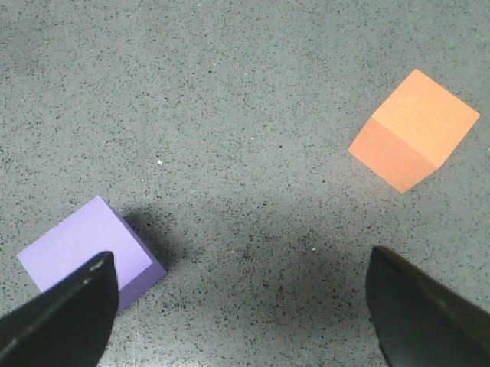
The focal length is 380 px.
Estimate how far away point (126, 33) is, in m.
0.371
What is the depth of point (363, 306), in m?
0.292
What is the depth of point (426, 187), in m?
0.328
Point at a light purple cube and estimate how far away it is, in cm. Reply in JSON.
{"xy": [94, 229], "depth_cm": 24.4}
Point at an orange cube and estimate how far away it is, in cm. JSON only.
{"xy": [407, 139], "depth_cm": 27.5}
